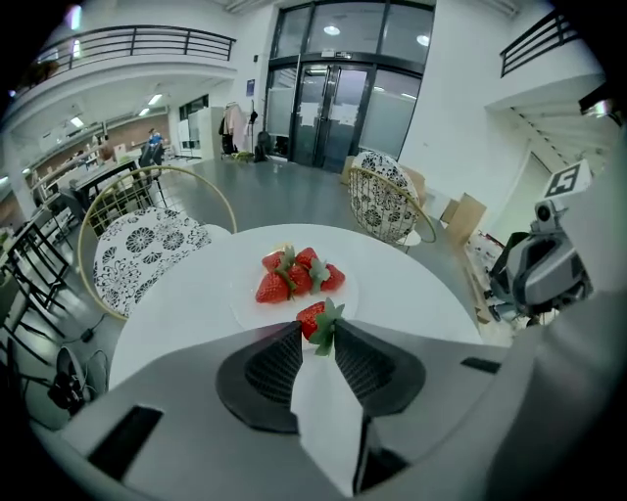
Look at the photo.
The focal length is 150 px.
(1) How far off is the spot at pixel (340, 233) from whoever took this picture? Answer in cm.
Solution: 28.2 centimetres
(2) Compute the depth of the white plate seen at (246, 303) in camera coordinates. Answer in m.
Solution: 0.146 metres
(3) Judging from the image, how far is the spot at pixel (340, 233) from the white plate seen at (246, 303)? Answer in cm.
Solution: 20.4 centimetres
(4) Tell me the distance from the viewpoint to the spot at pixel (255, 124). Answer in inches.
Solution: 108.0 inches
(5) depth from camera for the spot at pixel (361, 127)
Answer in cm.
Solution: 249.2 centimetres
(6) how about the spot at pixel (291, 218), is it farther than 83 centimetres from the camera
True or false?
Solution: true
